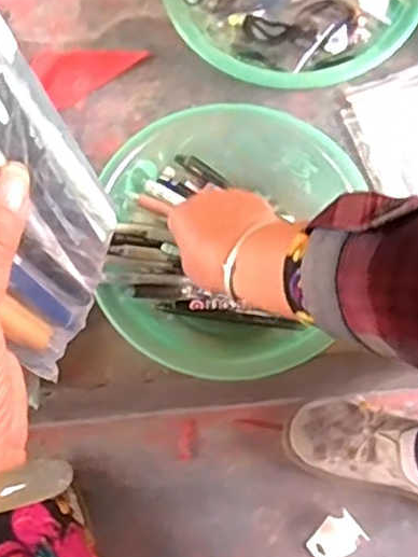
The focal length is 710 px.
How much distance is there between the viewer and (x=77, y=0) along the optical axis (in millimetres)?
767

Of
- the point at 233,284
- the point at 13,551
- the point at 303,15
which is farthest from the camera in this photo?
the point at 303,15

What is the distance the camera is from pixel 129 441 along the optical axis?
30.73 inches

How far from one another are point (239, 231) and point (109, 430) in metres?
0.370

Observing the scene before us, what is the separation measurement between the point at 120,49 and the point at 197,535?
1.697 ft

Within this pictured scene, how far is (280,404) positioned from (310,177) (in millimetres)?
276

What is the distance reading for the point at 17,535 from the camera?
0.773ft

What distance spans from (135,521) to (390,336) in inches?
18.68

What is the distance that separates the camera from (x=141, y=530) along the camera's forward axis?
0.753m

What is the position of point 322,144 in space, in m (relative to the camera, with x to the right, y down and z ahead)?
(0.096, -0.111, 0.630)

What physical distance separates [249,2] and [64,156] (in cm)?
43.0

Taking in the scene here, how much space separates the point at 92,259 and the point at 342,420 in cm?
49.2

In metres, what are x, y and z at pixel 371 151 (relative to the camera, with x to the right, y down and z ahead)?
(0.150, -0.115, 0.690)

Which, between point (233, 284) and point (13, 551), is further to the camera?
point (233, 284)

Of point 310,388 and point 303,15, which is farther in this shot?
point 310,388

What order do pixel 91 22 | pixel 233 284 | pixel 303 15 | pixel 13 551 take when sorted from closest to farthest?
pixel 13 551 < pixel 233 284 < pixel 303 15 < pixel 91 22

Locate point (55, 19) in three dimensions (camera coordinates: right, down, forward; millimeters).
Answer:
(-161, -264, 760)

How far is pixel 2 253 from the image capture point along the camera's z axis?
0.235 m

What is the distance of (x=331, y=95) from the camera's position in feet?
2.334

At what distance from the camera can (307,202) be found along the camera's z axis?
66.3 cm

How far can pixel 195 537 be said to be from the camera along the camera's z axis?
0.750 meters

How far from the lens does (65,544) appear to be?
257 mm
